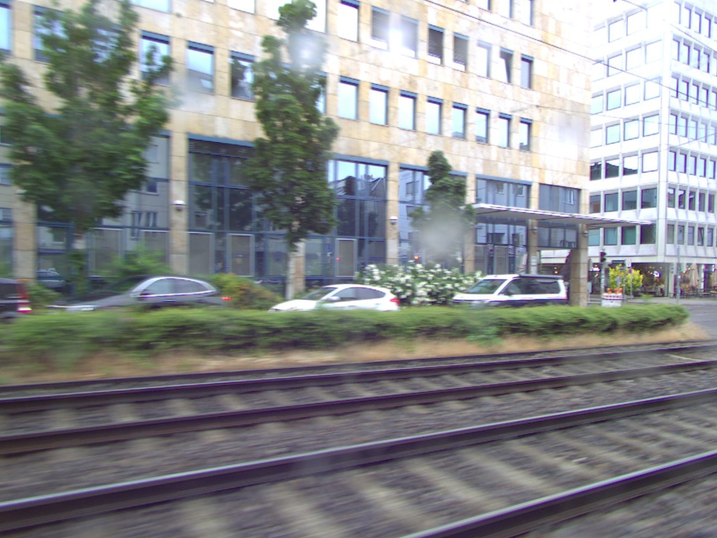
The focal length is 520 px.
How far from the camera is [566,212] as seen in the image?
28.0 metres

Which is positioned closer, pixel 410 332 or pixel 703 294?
pixel 410 332

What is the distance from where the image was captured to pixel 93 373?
6.75 metres

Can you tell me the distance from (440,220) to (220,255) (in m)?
8.90

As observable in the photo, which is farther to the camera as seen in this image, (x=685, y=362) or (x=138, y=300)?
(x=685, y=362)

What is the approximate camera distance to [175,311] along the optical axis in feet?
26.6

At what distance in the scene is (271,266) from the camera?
70.6ft

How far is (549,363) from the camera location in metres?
10.1

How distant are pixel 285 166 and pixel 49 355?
36.1 feet

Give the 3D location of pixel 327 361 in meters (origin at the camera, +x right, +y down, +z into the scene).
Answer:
(-0.53, 1.49, 8.73)

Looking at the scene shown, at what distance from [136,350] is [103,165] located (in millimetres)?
8940

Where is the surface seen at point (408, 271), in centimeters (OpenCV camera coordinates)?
(194, 8, 2034)

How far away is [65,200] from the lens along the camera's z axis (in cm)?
1422

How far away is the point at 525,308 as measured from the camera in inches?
501

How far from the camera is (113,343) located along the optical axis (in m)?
7.62

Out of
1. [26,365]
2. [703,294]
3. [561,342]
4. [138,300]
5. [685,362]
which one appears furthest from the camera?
[703,294]

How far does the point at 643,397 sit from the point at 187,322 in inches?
270

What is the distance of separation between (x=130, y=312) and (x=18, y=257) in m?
11.3

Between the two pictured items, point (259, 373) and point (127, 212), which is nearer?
point (259, 373)

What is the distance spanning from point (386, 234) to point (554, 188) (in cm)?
1267

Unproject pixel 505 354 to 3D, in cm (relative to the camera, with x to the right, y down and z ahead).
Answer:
(305, 173, 1092)

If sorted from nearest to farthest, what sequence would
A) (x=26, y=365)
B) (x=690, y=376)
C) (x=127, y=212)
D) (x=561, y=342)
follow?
(x=26, y=365) → (x=690, y=376) → (x=561, y=342) → (x=127, y=212)

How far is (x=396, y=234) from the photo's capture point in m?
25.0
